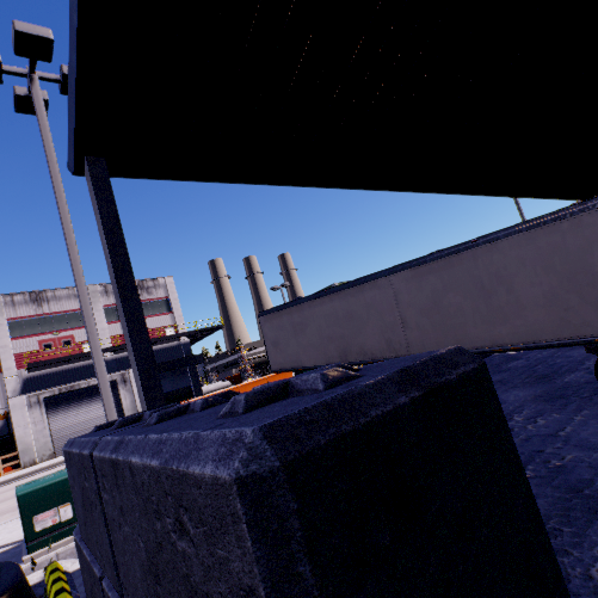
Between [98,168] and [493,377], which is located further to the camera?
[493,377]

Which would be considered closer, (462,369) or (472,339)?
(462,369)

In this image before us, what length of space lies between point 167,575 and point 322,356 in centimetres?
1329

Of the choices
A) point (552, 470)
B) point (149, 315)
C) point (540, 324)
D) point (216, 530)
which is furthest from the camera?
point (149, 315)

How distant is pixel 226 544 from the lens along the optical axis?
32.6 inches

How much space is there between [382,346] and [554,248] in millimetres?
5415

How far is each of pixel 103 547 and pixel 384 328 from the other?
34.1 ft

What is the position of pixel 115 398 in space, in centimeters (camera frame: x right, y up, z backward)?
(-1467, -796, -2980)

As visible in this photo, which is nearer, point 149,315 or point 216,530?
point 216,530

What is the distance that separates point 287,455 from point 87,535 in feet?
10.9

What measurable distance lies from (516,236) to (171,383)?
124ft

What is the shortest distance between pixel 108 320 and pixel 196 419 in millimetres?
41757

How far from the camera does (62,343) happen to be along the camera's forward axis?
1394 inches

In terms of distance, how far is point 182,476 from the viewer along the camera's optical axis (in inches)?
39.1

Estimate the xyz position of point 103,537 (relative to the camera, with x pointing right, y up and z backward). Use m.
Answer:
(-1.25, -1.53, -2.35)

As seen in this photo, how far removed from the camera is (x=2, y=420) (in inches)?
1227

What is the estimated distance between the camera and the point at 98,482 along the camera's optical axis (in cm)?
225

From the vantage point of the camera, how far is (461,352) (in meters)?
1.30

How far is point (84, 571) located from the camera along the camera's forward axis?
3878 millimetres

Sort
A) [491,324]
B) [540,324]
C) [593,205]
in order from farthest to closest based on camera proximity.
[491,324], [540,324], [593,205]

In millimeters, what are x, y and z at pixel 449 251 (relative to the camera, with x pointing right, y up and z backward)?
(3885, 1212, -10057)

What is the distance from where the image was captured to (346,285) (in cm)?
1298

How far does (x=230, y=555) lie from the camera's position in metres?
0.82
